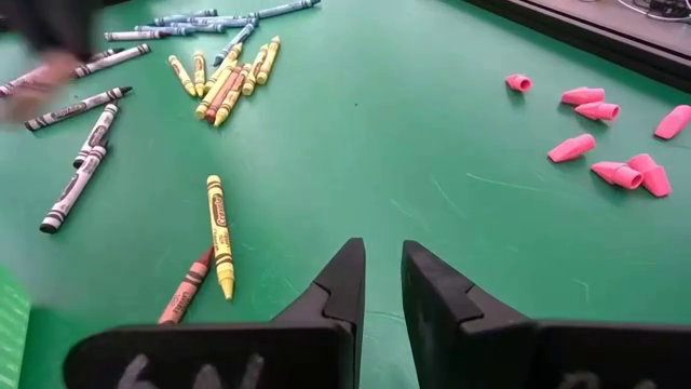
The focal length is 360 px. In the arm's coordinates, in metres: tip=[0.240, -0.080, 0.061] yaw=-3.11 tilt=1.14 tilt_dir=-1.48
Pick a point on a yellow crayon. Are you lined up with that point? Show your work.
Yellow crayon: at (221, 232)
Where the gripper would land if it went straight down: (394, 352)
Gap right in the picture ≈ -0.097 m
Gap up in the picture ≈ 0.070 m
Picture right, in the arm's axes = (cos(yaw), sin(yaw)) = (cos(-3.11), sin(-3.11)) = (-1.000, -0.032)
Picture up, in the arm's axes = (-sin(yaw), cos(yaw)) = (0.032, -1.000)
Move = gap right * picture right + gap up * picture up = -0.097 * (-1.000, -0.032) + 0.070 * (0.032, -1.000) = (0.099, -0.067) m
Goal = tip + move = (0.240, -0.080) + (0.099, -0.067) = (0.339, -0.147) m
Distance to move = sqrt(0.099^2 + (-0.067)^2) = 0.120 m
Lined up (within 0.02 m)? 0.120 >= 0.02, so no
